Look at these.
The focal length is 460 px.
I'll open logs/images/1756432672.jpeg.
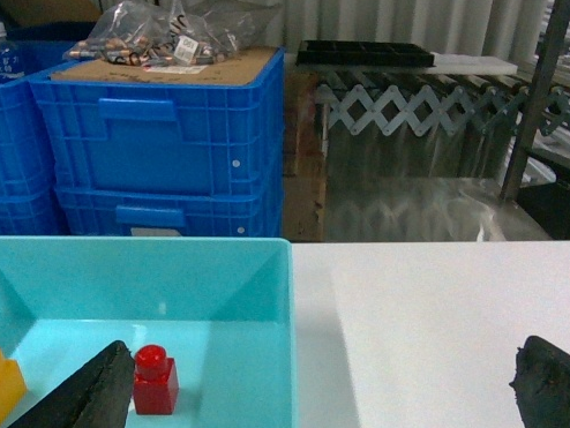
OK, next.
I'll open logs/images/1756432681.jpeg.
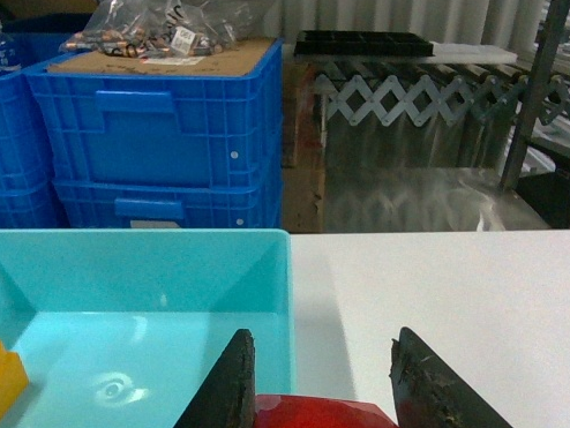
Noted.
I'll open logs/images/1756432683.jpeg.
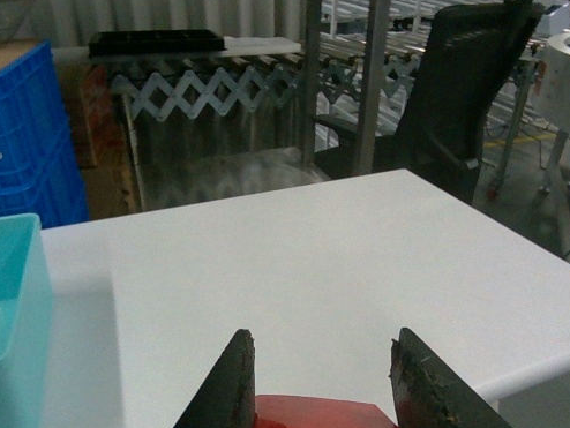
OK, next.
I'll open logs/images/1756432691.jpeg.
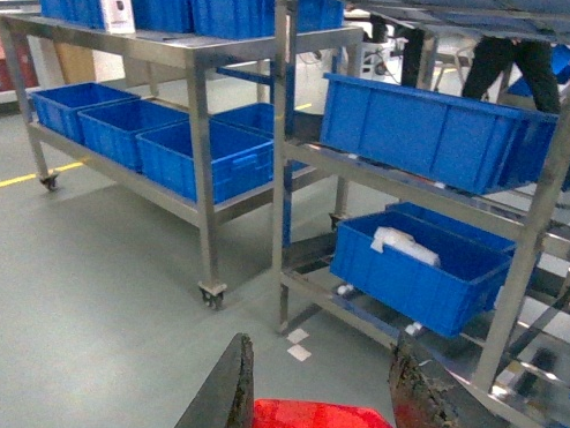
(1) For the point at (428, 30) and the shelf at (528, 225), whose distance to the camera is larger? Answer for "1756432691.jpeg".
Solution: The point at (428, 30)
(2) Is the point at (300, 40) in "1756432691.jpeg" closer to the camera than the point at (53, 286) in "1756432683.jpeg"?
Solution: Nope
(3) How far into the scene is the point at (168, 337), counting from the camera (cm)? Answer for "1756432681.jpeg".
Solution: About 45.5 cm
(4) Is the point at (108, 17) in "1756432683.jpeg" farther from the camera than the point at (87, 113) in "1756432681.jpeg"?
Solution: Yep
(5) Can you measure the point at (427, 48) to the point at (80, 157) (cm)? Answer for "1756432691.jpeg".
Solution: About 147.9 cm
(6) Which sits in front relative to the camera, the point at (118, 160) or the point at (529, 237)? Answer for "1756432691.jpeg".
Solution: The point at (529, 237)
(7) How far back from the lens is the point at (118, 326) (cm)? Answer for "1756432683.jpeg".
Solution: About 48.1 cm
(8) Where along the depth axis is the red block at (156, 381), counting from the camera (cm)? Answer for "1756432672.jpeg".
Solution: About 36.0 cm
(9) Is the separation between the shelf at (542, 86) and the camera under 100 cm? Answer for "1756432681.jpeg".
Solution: Nope
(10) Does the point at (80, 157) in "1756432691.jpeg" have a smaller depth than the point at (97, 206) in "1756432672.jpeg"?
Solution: Nope
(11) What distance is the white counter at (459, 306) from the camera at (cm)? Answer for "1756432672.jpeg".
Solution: About 53.1 cm
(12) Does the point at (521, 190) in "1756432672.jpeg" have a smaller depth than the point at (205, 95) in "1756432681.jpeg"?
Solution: Nope
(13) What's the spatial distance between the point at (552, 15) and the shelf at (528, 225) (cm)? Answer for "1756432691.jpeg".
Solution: About 42.9 cm
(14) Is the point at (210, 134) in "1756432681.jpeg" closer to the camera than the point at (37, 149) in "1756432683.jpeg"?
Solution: Yep
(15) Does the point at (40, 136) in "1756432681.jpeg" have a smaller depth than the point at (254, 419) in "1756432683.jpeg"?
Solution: Nope
